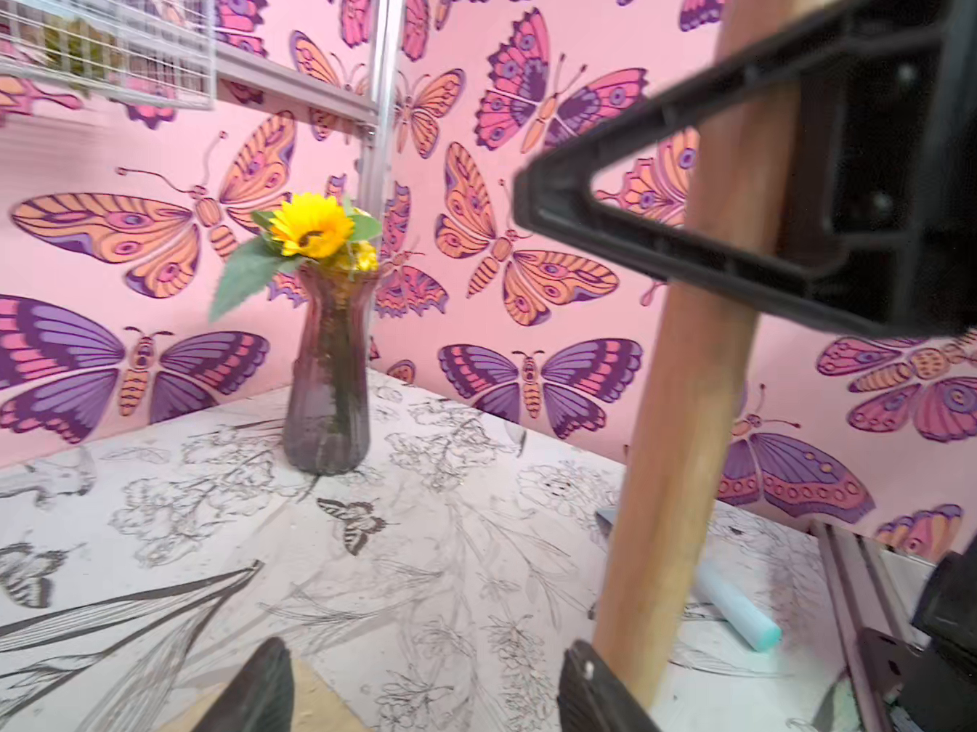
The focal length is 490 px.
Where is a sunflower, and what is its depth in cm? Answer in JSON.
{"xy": [314, 226], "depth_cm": 44.4}
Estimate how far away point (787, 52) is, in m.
0.099
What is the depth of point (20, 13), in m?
0.417
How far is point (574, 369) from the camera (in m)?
0.744
